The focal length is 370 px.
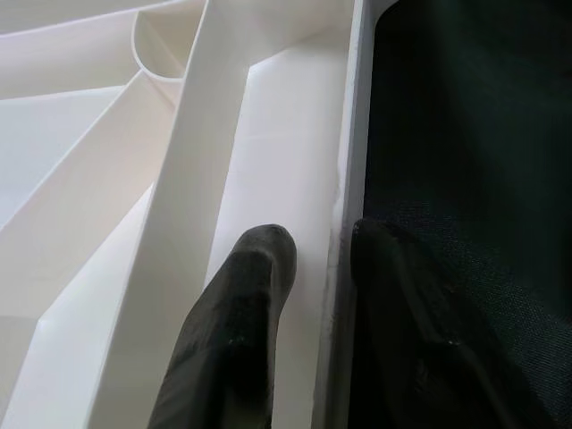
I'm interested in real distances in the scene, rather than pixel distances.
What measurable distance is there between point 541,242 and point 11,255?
0.508 ft

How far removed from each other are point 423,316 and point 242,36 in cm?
13.1

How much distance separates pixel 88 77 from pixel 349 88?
0.123 meters

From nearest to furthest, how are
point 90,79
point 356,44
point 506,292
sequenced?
point 506,292, point 356,44, point 90,79

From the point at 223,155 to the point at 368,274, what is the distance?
0.265 feet

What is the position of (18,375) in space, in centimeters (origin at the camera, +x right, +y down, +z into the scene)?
(-9.8, 5.8, 13.0)

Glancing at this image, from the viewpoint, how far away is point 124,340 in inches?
3.23

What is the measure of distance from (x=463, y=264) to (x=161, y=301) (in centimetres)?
7.6

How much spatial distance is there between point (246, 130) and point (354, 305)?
0.086 metres

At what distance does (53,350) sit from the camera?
0.131 metres

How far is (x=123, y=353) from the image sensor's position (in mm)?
81

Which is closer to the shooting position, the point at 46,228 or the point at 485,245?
the point at 485,245

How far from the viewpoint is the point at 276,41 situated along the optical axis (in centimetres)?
13.9

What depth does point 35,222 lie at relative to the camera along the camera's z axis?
0.393 ft

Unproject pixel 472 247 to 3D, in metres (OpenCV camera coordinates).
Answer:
(0.043, 0.008, 0.085)

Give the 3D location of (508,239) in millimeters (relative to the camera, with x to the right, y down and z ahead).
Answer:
(52, 6, 85)

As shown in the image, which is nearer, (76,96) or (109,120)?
(109,120)

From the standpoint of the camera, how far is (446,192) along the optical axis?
9.4 centimetres

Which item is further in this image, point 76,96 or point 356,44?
point 76,96

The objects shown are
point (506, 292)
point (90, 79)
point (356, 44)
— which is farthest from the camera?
point (90, 79)

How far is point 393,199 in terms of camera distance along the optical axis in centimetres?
9.4

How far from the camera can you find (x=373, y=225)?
9.0cm

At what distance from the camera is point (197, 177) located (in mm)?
122
